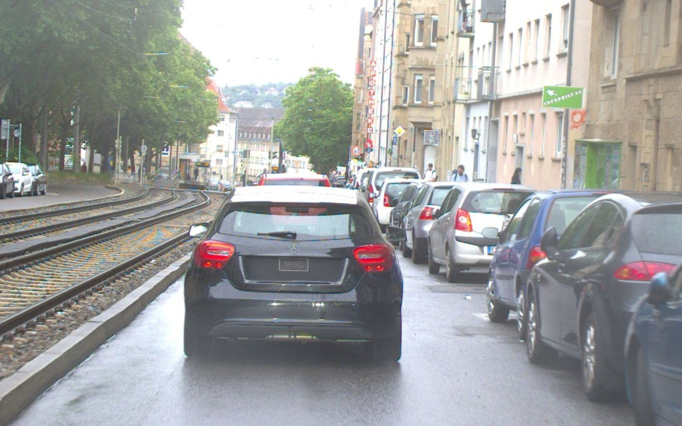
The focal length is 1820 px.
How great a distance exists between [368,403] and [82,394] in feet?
6.43

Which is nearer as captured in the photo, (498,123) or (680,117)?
(680,117)

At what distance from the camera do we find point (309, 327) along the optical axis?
13.8m

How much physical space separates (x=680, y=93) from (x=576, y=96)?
386 inches

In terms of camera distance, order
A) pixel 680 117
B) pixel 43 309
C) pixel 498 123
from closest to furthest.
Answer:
pixel 43 309 → pixel 680 117 → pixel 498 123

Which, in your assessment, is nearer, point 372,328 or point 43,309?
point 372,328

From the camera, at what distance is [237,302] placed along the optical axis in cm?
1396

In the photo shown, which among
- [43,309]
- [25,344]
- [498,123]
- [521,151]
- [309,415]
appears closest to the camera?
[309,415]

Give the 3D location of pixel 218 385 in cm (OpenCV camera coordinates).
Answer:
(-92, 128, 1360)

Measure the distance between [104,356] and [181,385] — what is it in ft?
6.39

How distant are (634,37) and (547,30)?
15510mm

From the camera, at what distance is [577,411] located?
1194 cm

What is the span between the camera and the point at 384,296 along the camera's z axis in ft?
45.7

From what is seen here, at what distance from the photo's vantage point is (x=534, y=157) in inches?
2232

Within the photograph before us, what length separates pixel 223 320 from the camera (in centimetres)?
1390

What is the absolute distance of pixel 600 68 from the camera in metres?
45.7

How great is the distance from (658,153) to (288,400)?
23.5 meters

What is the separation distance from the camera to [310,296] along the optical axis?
13940mm

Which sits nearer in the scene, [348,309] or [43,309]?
[348,309]

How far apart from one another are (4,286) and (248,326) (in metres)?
9.23

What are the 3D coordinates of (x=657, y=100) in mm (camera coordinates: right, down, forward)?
(6062, -2146, 34870)

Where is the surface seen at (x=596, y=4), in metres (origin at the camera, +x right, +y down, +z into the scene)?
(6.42, -5.20, 45.65)

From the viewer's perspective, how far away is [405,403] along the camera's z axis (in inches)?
487
